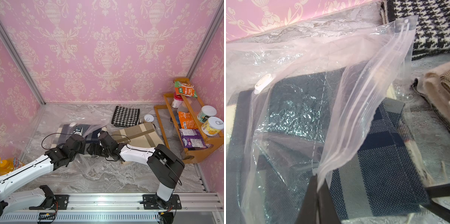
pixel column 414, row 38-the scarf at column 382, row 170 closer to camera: the scarf at column 382, row 170
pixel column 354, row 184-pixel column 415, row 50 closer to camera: pixel column 354, row 184
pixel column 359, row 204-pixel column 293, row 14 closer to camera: pixel column 359, row 204
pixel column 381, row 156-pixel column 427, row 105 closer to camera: pixel column 381, row 156
